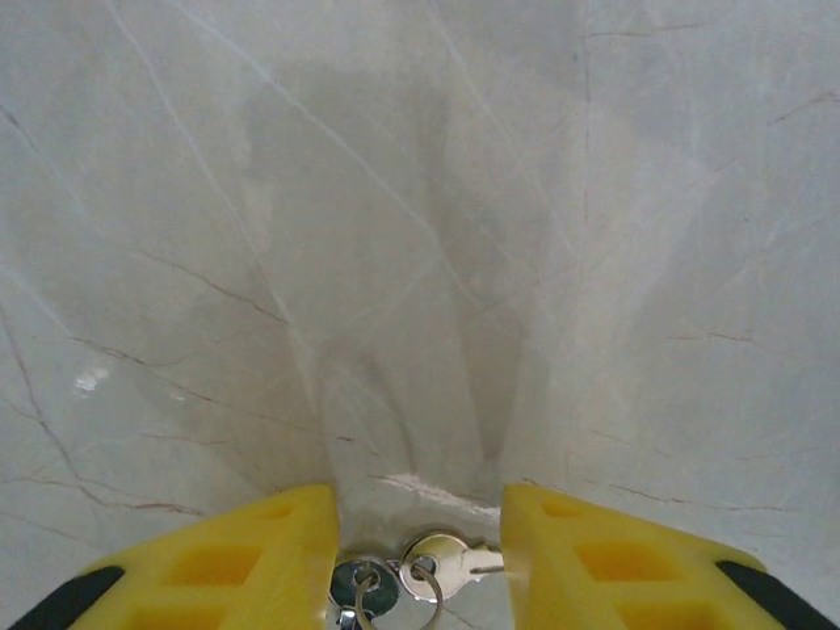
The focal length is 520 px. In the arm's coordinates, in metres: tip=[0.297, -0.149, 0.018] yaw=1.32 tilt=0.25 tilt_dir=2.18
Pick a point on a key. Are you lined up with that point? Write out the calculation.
Key: at (456, 563)
Going straight down, the gripper lands at: (414, 502)
Error right in the picture ≈ 0.008 m
Error up in the picture ≈ -0.015 m
Picture right, in the arm's axes = (cos(yaw), sin(yaw)) = (cos(1.32), sin(1.32)) = (0.248, 0.969)
Picture up, in the arm's axes = (-sin(yaw), cos(yaw)) = (-0.969, 0.248)
Move = error right × picture right + error up × picture up = 0.008 × (0.248, 0.969) + (-0.015) × (-0.969, 0.248) = (0.017, 0.004) m
Goal = tip + move = (0.297, -0.149) + (0.017, 0.004) = (0.314, -0.145) m
Distance to move = √(0.017² + 0.004²) = 0.017 m
Lined up (within 0.02 m)? 0.017 < 0.02, so yes
